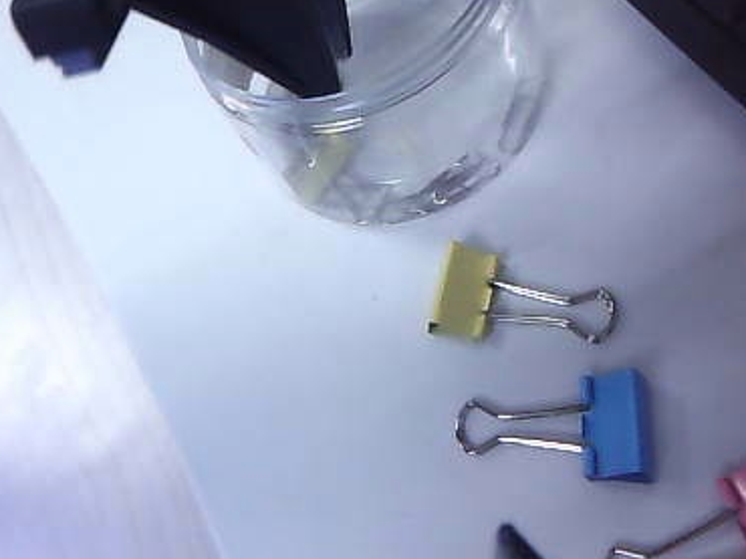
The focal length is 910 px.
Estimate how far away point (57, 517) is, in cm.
34.1
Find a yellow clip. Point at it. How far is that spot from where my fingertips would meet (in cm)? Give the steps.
Where the fingertips would meet: pixel (198, 541), depth ~ 9.6 cm
Yellow clip: pixel (466, 287), depth ~ 25.9 cm
Ahead = object depth - fingertip depth = 25.9 - 9.6 = 16.3 cm
Right of the fingertips ~ 6.1 cm
Down from the fingertips ~ -0.8 cm
Total distance = sqrt(ahead**2 + right**2 + down**2) = sqrt(16.3**2 + 6.1**2 + (-0.8)**2) = 17.4 cm
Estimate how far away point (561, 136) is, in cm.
28.1
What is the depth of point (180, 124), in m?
0.341
